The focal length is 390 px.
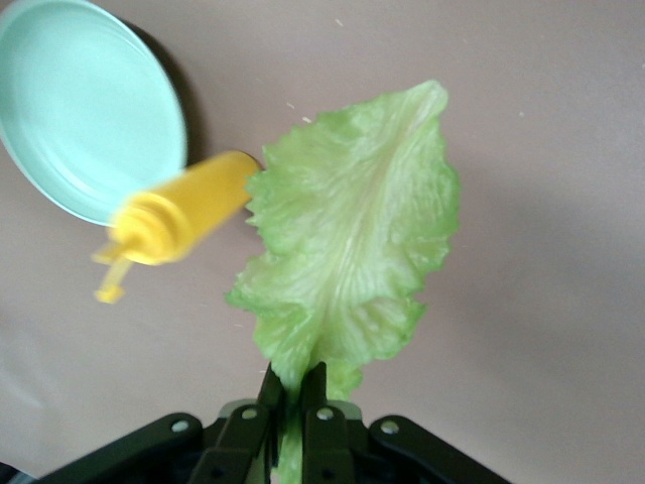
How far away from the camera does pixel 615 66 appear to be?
10.43 inches

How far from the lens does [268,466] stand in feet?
0.39

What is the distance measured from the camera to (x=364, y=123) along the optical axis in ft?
0.48

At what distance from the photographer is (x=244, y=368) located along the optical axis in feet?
1.53

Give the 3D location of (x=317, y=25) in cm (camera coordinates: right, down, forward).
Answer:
(-0.5, -16.7, 29.7)

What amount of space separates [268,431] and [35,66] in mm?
412

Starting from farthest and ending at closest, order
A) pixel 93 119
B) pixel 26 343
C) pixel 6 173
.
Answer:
pixel 26 343 → pixel 6 173 → pixel 93 119

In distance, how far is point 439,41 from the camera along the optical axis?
28.3 cm

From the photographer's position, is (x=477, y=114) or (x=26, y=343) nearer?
(x=477, y=114)

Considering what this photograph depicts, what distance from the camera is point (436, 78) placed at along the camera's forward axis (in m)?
0.29

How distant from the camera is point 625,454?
1.283 ft

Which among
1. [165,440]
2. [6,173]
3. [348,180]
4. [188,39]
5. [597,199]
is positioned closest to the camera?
[165,440]

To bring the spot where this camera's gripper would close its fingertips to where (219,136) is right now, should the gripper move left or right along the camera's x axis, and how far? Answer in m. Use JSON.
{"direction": "left", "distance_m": 0.085}

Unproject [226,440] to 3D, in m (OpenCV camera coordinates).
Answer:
(-0.026, 0.053, 0.104)

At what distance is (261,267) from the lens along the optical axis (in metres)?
0.15

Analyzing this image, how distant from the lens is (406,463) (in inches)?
3.86

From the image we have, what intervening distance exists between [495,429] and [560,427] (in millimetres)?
63

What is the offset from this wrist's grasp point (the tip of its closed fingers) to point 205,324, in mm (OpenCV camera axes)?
(-128, 34, 288)

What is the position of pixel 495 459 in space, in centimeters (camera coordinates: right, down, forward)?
(19.1, 24.2, 43.4)

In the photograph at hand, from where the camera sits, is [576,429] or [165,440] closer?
[165,440]

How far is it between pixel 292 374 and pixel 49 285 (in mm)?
477

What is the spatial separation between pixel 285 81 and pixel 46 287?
0.41 metres

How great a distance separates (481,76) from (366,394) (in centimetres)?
33.8

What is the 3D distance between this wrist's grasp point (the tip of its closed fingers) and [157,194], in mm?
153

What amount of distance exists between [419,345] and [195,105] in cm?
31.4

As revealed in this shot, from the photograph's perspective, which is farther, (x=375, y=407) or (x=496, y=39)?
(x=375, y=407)

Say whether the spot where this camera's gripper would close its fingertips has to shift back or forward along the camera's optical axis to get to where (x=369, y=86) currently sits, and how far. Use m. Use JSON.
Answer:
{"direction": "forward", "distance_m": 0.143}
